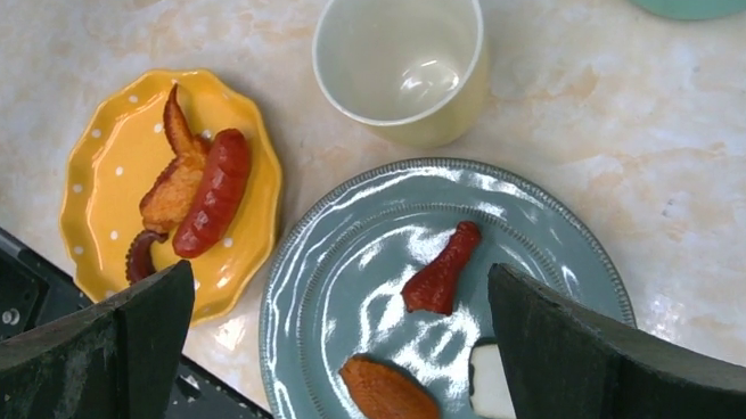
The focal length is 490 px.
To move the red sausage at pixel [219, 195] toward the middle of the image, do I slide it left or right?
Answer: right
Pulling the red sausage to centre it in the picture: is the trailing edge its left or right side?
Answer: left
